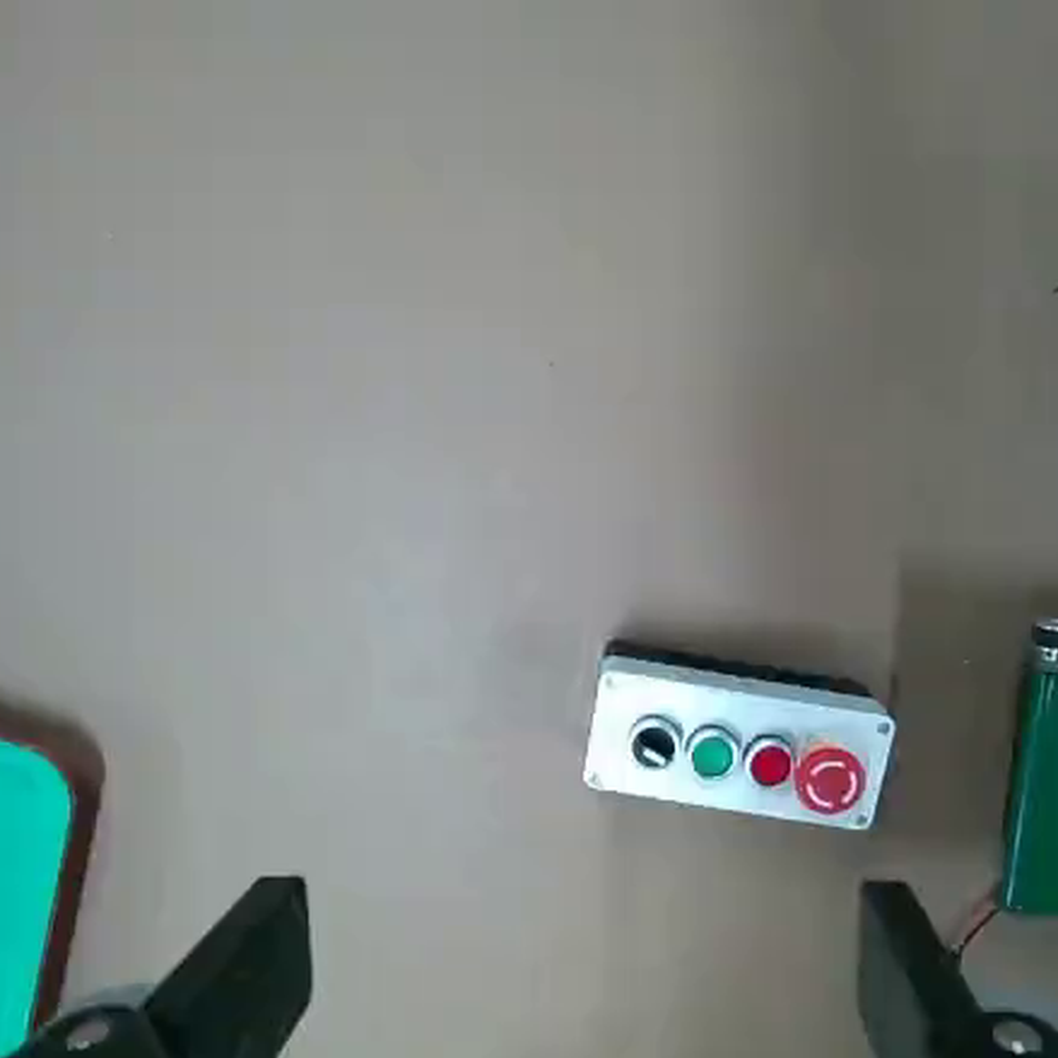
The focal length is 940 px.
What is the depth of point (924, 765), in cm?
60.7
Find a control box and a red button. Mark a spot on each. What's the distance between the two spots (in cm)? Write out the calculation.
Control box: pixel (702, 733), depth ≈ 52.4 cm
Red button: pixel (832, 777), depth ≈ 51.5 cm
Gap across the image ≈ 7.5 cm
Depth gap = 52.4 − 51.5 = 0.9 cm
Total distance = √(gap across the image² + depth gap²) = √(7.5² + 0.9²) = 7.6 cm
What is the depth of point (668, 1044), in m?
0.647
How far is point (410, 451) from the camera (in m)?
0.561
